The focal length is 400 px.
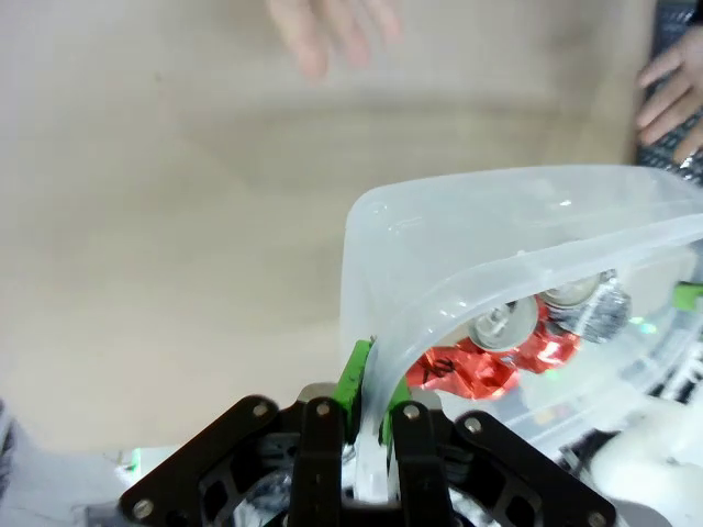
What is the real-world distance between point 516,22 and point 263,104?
0.842 ft

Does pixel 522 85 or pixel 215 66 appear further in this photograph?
pixel 522 85

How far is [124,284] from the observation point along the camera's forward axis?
1.101 feet

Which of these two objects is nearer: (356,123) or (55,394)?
(356,123)

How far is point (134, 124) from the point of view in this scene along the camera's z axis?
10.69 inches

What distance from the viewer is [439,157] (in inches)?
14.40

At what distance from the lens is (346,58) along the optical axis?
29.5 centimetres

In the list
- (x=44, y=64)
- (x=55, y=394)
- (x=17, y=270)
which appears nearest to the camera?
(x=44, y=64)

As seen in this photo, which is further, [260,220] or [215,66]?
[260,220]

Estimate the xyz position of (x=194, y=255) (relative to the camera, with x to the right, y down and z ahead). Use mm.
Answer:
(-142, -13, 344)

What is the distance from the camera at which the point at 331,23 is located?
277 mm

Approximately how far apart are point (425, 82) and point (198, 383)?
0.39 meters

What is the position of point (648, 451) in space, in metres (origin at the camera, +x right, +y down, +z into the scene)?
(0.547, 0.336, 0.530)

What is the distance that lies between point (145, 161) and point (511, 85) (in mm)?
346

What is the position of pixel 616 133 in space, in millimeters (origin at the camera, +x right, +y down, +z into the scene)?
(343, -176, 414)

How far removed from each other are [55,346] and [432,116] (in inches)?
17.79

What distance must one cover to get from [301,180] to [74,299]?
0.830 ft

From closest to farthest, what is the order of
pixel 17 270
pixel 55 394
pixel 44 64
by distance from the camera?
1. pixel 44 64
2. pixel 17 270
3. pixel 55 394

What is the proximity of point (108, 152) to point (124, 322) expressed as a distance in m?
0.17

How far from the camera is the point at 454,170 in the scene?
378 millimetres

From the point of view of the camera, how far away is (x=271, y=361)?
432 mm

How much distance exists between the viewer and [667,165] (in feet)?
1.30

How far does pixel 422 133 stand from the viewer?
1.141ft
